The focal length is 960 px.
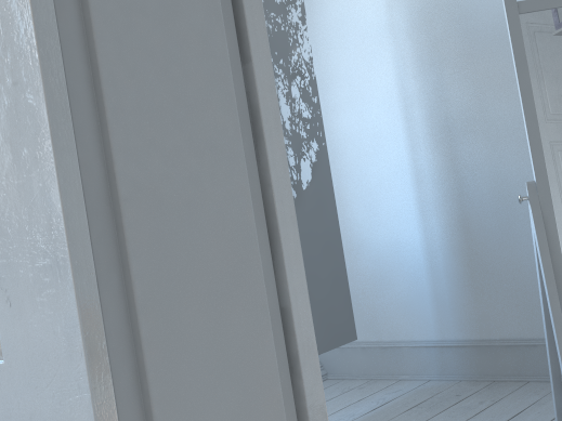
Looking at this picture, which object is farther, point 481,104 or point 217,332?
point 481,104

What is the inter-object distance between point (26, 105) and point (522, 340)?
11.3ft

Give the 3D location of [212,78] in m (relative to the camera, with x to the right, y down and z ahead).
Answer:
(-0.09, -0.17, 1.21)

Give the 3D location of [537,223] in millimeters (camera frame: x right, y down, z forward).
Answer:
(794, 41, 2937)

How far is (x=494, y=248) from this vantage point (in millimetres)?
4178

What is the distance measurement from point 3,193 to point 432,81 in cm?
340

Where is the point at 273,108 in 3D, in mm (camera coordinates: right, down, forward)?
(-10, -137, 1286)

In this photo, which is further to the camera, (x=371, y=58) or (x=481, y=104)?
(x=371, y=58)

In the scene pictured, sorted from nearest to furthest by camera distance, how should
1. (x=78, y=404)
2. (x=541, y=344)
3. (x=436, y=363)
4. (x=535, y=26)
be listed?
(x=78, y=404), (x=535, y=26), (x=541, y=344), (x=436, y=363)

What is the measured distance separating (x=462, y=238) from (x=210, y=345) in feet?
10.6

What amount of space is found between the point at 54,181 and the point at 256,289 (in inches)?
12.6

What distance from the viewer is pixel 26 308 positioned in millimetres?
1061

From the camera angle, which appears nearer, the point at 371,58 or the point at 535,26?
the point at 535,26

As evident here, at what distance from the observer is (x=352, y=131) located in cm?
459

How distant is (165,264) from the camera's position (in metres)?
1.12

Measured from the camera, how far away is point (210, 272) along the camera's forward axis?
1.17 metres

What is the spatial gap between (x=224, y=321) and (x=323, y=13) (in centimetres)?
361

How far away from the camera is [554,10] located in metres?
2.98

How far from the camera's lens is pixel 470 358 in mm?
4316

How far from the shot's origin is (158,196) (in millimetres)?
1121

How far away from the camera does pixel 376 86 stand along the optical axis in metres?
4.47

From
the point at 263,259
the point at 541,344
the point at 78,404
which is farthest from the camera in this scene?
the point at 541,344

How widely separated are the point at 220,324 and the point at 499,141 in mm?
3119
